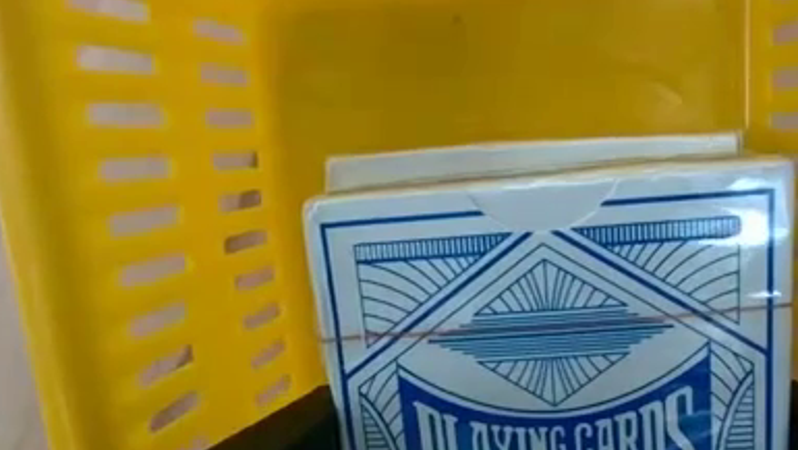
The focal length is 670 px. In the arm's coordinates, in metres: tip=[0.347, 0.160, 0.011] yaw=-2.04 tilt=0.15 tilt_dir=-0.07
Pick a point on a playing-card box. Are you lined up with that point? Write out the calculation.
Playing-card box: at (558, 430)
Spot straight below the gripper: (551, 409)
Error right in the picture ≈ 0.001 m
Error up in the picture ≈ 0.005 m (measured parallel to the ground, though from here the point appears below the landing spot)
Picture right, in the arm's axes = (cos(yaw), sin(yaw)) = (cos(-2.04), sin(-2.04)) = (-0.452, -0.892)
Picture up, in the arm's axes = (-sin(yaw), cos(yaw)) = (0.892, -0.452)
Move = error right · picture right + error up · picture up = 0.001 · (-0.452, -0.892) + 0.005 · (0.892, -0.452) = (0.004, -0.003) m
Target = tip + move = (0.347, 0.160) + (0.004, -0.003) = (0.351, 0.157) m
Length of the move = √(0.004² + (-0.003)²) = 0.005 m
Lined up (within 0.02 m)? 0.005 < 0.02, so yes
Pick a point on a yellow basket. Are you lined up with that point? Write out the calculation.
Yellow basket: at (131, 225)
Spot straight below the gripper: (551, 409)
Error right in the picture ≈ -0.057 m
Error up in the picture ≈ 0.031 m
Picture right, in the arm's axes = (cos(yaw), sin(yaw)) = (cos(-2.04), sin(-2.04)) = (-0.452, -0.892)
Picture up, in the arm's axes = (-sin(yaw), cos(yaw)) = (0.892, -0.452)
Move = error right · picture right + error up · picture up = -0.057 · (-0.452, -0.892) + 0.031 · (0.892, -0.452) = (0.053, 0.037) m
Target = tip + move = (0.347, 0.160) + (0.053, 0.037) = (0.400, 0.197) m
Length of the move = √(0.053² + 0.037²) = 0.065 m
Lined up (within 0.02 m)? 0.065 ≥ 0.02, so no
